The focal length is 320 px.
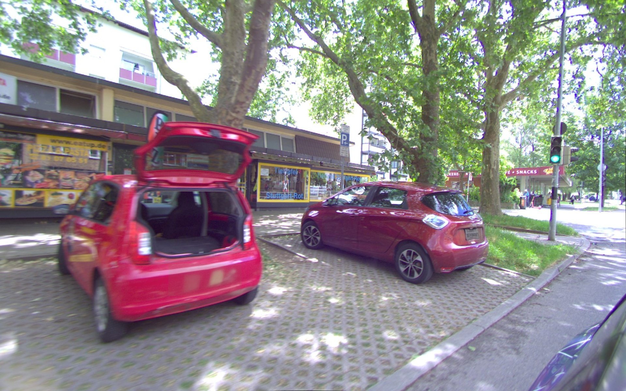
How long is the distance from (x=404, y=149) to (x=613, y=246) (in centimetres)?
668

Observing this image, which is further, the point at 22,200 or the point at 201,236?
the point at 22,200

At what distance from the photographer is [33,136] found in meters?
8.37

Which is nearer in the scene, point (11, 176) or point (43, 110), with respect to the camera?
point (11, 176)

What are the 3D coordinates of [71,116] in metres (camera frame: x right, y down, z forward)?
(-6.27, -1.93, 8.57)

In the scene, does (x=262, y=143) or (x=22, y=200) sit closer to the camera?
(x=22, y=200)

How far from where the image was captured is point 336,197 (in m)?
6.58

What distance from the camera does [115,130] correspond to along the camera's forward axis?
9558mm

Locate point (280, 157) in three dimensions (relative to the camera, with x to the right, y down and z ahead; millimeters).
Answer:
(-1234, -1401, 13895)

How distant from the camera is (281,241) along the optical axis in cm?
773

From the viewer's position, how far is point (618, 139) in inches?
1170

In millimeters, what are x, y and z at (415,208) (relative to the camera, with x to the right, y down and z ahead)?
(1730, 253, 5238)

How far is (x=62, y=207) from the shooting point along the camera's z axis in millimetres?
4215

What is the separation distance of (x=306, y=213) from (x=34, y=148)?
7.29 m

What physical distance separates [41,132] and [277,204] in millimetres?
8735

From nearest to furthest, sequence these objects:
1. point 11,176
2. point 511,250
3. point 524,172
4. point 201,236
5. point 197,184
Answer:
point 197,184 < point 201,236 < point 511,250 < point 11,176 < point 524,172

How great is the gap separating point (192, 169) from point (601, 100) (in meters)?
23.6

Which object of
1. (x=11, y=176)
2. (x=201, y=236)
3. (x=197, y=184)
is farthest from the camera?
(x=11, y=176)

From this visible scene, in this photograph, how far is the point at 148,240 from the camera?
3.80 metres

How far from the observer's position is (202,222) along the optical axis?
4360 mm

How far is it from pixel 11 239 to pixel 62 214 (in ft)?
11.4

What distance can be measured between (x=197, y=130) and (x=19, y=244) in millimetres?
5687

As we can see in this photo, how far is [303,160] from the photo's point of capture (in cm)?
1501
